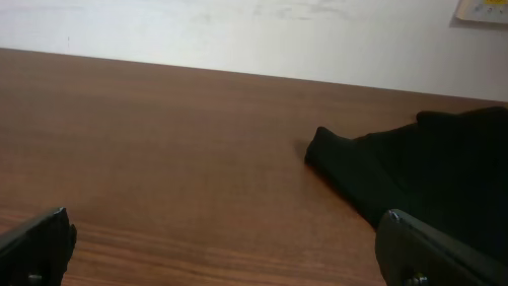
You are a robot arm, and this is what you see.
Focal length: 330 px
> Distance from the jaw tips to the shirt at [451, 175] along the approach axis?
1) 36 in
2) 10 in
3) 19 in
4) 5 in
2)
> Say whether the shirt at [451, 175] is left of the gripper.
1) No
2) Yes
1)
